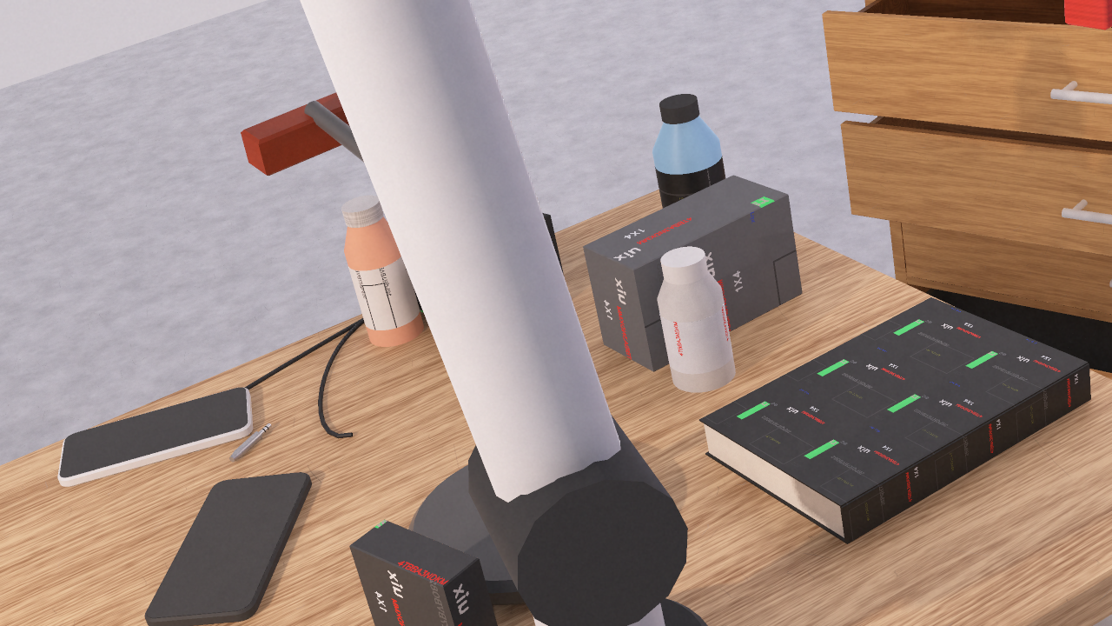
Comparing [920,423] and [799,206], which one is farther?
[799,206]

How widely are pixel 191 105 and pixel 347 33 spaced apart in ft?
13.567

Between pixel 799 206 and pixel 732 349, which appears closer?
pixel 732 349

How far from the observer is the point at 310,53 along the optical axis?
4.811 meters

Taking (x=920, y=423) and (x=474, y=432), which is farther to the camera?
(x=920, y=423)

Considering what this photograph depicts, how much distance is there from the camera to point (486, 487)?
74.3 centimetres

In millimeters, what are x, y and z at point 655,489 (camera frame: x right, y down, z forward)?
(45, 80, 700)

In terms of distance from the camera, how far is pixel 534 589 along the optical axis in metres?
0.702

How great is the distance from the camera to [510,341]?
2.178 ft

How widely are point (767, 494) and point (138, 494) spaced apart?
450 millimetres

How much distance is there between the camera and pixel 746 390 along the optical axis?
1053 millimetres

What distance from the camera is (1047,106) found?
172.6 cm

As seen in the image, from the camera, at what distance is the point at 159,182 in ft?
13.270

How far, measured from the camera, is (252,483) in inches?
41.70

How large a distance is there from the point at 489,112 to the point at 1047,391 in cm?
46.7

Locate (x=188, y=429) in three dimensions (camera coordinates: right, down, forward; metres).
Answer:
(-0.272, 0.086, 1.146)

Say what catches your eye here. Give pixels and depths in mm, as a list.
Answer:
- bottle (694, 322): 1037 mm
- book (894, 416): 942 mm

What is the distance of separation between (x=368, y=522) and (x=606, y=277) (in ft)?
0.803
